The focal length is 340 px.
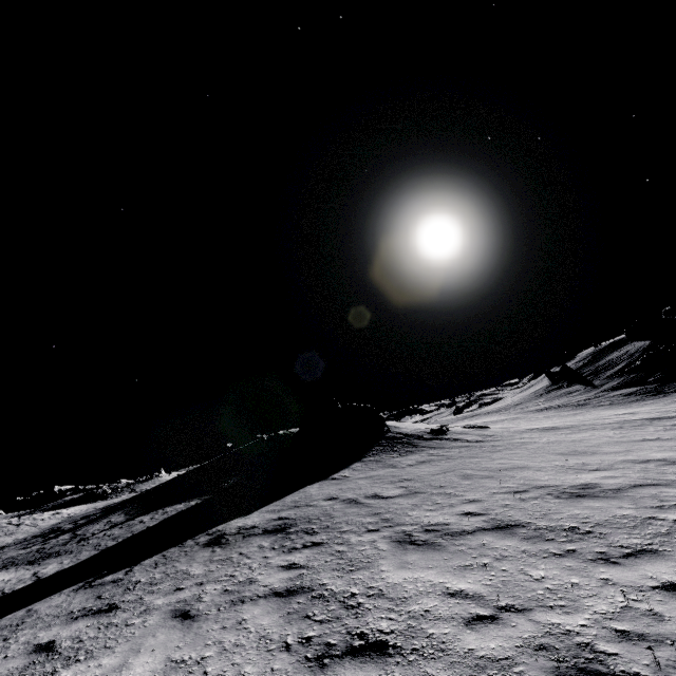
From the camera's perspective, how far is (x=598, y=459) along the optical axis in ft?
36.0

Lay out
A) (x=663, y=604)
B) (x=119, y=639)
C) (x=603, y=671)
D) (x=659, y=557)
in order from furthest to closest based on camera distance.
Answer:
(x=119, y=639) > (x=659, y=557) > (x=663, y=604) > (x=603, y=671)

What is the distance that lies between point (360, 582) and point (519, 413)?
46.3 metres

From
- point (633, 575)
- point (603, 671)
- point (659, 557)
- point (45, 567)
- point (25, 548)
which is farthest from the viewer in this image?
point (25, 548)

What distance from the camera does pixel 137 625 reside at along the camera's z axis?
217 inches

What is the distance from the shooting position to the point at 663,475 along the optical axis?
816 cm

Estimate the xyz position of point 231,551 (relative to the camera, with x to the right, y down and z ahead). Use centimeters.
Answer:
(-265, 534, 845)

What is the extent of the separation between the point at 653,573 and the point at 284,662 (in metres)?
4.68

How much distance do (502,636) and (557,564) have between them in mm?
1943

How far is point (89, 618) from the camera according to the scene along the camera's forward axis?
6.33 meters

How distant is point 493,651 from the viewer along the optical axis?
3371 mm

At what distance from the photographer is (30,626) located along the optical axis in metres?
6.63

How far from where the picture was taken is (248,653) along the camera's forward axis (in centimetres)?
413

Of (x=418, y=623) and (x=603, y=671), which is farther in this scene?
(x=418, y=623)

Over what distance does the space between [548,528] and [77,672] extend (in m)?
7.57

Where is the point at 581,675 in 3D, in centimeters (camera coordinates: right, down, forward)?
(210, 291, 292)

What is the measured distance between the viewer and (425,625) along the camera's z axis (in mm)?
3969

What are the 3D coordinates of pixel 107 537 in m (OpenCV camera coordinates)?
(-9.59, 8.27, 14.04)

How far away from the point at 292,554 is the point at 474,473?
720cm

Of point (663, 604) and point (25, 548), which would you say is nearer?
point (663, 604)

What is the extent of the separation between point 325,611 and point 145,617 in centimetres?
342

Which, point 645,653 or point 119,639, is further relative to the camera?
point 119,639

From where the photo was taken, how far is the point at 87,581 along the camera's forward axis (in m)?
8.82
